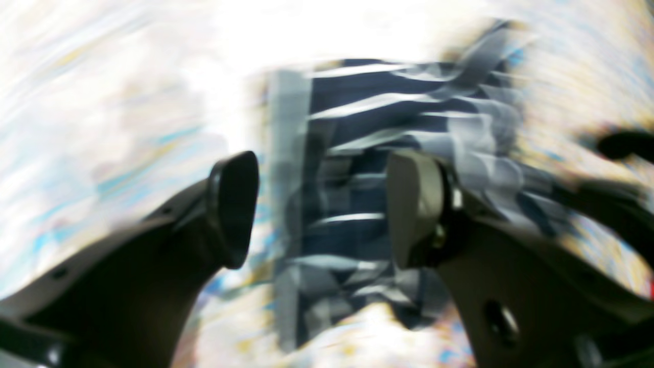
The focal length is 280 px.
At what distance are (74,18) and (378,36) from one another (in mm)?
208

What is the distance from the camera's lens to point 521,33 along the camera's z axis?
31.3 centimetres

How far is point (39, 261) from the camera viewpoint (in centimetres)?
15.4

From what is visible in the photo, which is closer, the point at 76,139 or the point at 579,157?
the point at 76,139

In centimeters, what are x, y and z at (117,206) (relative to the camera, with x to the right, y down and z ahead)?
(-13.2, 1.2, 16.8)

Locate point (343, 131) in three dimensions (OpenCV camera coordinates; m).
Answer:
(0.008, -0.046, 0.227)

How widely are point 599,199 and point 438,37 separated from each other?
187 millimetres

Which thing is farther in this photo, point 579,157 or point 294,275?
point 579,157

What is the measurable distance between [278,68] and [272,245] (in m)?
0.131

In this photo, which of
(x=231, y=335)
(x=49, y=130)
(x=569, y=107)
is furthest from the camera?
(x=569, y=107)

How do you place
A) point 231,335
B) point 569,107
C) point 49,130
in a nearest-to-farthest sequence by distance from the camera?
point 49,130 → point 231,335 → point 569,107

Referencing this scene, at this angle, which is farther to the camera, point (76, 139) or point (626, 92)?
point (626, 92)

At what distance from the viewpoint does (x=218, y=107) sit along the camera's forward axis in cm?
19.0

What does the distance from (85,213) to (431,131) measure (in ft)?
0.871

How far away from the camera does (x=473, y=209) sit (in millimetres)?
78

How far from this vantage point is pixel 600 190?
16.9cm

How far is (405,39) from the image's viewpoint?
0.814 feet

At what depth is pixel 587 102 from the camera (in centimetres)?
37.2

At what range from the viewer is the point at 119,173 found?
0.553 feet

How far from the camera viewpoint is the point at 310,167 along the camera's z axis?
21.8 cm

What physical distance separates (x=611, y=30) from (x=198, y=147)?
0.568 m

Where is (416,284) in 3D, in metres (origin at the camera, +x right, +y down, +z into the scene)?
(0.074, 0.086, 0.245)

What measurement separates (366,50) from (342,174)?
0.107 meters
